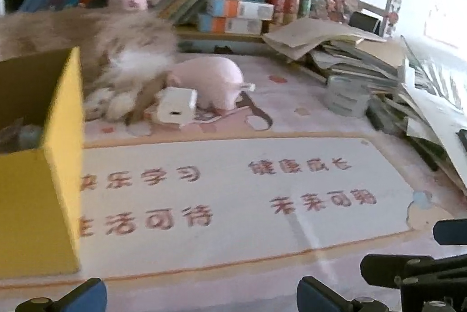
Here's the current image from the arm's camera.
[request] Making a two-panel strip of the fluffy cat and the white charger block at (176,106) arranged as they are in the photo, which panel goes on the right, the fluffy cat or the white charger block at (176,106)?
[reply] the white charger block
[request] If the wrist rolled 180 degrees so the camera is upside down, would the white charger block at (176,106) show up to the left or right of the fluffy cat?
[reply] left
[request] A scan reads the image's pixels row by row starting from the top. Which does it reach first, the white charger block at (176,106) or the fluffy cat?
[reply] the fluffy cat
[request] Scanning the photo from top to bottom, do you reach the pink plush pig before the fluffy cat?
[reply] no
